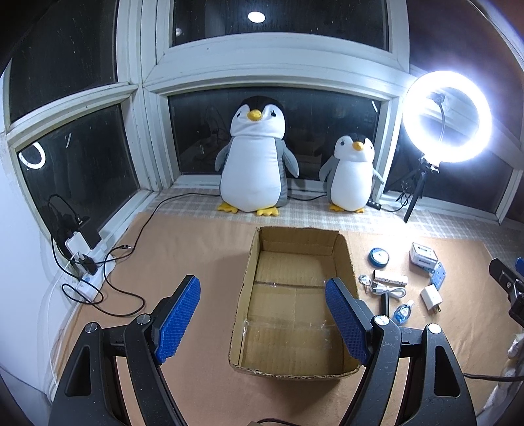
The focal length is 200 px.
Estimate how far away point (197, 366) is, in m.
0.233
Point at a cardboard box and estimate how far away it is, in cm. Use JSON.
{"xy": [286, 335], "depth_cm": 27.4}
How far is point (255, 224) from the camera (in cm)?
48.8
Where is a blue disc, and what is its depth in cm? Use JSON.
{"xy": [379, 258], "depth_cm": 38.4}
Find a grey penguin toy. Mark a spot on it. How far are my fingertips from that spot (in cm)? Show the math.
Where the fingertips would meet: at (262, 275), depth ≈ 13.1 cm
Grey penguin toy: at (253, 182), depth ≈ 47.4 cm
Forward = object depth - fingertip depth = 47.4 - 13.1 = 34.3 cm
Right of the fingertips ≈ -2.2 cm
Down from the fingertips ≈ -13.1 cm
Total distance = sqrt(forward^2 + right^2 + down^2) = sqrt(34.3^2 + (-2.2)^2 + (-13.1)^2) = 36.8 cm
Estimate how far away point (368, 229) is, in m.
0.475
